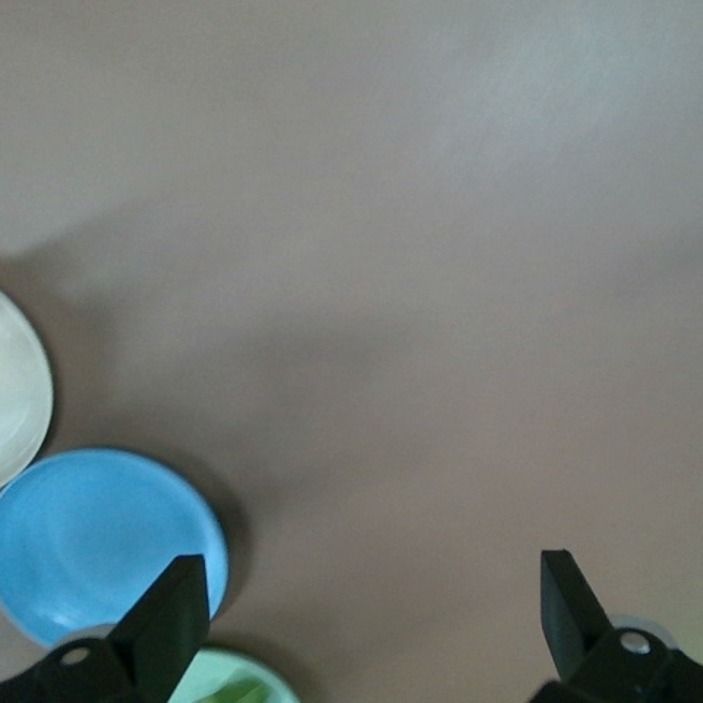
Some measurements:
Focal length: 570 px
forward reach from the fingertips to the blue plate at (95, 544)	0.299 metres.
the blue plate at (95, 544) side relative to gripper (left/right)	Left.
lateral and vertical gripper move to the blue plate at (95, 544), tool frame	0.255 metres to the left, 0.136 metres down.
